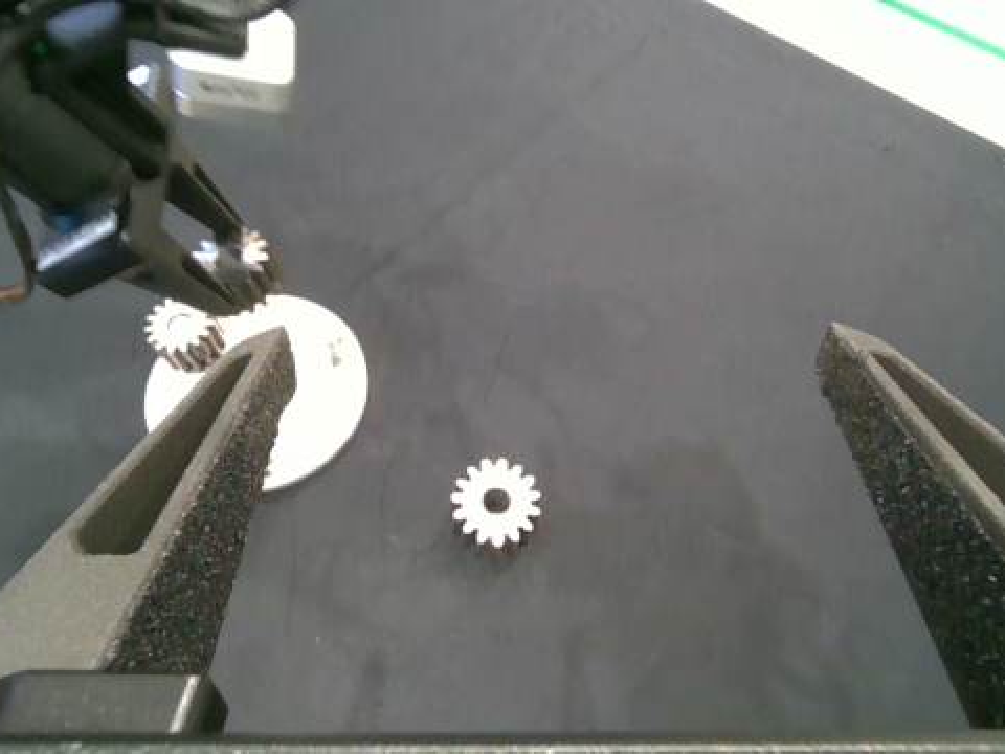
Suppose the disc and a cup placed at the exact middle of the image trade positions. Which way does the cup travel, right or left?
[a] right
[b] left
[b]

Seen through the front of a slide of this image, which side holds the disc, right or left?
[a] left
[b] right
[a]

